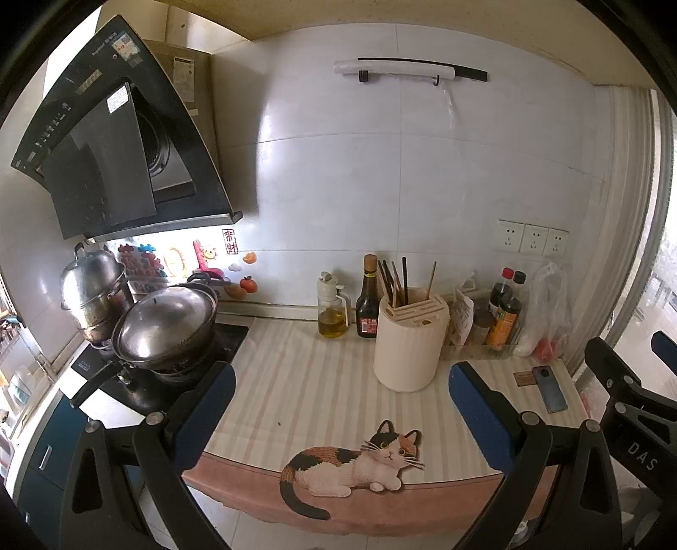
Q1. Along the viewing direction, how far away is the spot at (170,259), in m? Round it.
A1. The spot at (170,259) sits about 0.75 m away.

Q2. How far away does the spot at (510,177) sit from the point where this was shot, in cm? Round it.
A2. Maybe 49 cm.

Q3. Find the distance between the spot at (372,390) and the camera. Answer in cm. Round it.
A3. About 57 cm from the camera.

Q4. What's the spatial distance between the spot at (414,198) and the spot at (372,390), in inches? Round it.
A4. About 18 in apart.

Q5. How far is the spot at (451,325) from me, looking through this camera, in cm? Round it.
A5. 64 cm or so.

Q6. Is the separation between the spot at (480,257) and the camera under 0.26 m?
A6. nope

